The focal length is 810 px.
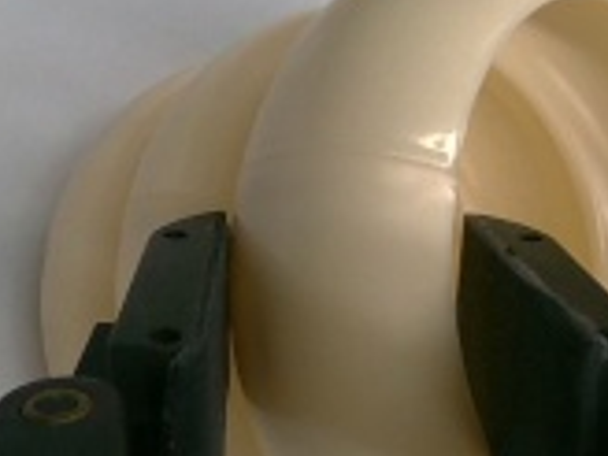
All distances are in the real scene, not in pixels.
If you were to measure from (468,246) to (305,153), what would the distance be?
0.077 feet

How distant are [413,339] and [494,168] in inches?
3.41

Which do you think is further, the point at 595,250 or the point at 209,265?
the point at 595,250

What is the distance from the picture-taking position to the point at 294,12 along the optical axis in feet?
0.706

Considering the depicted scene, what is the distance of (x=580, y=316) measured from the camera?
0.078 metres

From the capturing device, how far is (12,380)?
152 millimetres

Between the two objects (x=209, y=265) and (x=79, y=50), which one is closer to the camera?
(x=209, y=265)

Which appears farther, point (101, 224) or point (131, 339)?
point (101, 224)

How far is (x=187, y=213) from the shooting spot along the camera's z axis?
11.2 cm

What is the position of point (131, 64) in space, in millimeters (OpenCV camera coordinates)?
(-39, -36, 181)

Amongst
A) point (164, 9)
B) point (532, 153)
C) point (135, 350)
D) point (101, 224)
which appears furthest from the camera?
point (164, 9)

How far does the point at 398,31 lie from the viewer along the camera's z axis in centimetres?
9.8

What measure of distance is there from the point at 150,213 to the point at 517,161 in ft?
0.283

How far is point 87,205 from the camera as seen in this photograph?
14.3 centimetres

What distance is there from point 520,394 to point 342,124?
3.6 centimetres

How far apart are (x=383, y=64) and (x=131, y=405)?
0.160 ft

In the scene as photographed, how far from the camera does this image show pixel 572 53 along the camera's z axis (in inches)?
5.95

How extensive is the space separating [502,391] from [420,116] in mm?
32

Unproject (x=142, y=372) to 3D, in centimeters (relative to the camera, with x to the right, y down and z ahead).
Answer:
(-1.5, 1.4, 7.4)

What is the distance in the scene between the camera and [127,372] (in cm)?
7.4

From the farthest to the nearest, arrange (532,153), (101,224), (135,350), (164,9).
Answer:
(164,9)
(532,153)
(101,224)
(135,350)

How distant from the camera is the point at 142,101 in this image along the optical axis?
16.9 centimetres

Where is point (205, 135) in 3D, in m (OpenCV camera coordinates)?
(-0.014, -0.013, 0.118)
